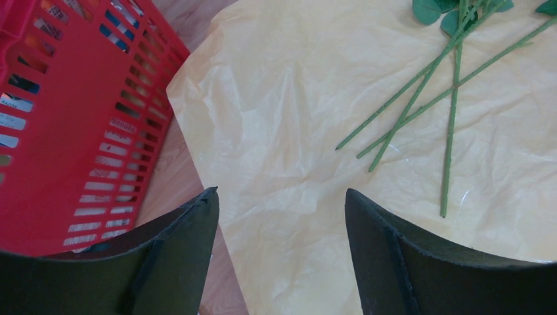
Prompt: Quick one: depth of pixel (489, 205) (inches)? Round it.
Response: approximately 12in

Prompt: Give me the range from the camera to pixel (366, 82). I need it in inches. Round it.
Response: approximately 14in

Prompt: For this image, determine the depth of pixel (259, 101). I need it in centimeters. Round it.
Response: approximately 36cm

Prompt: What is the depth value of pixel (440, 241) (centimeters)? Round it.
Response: approximately 8cm

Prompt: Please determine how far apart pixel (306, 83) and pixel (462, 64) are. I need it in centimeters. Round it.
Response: approximately 18cm

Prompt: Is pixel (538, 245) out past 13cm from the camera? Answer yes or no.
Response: yes

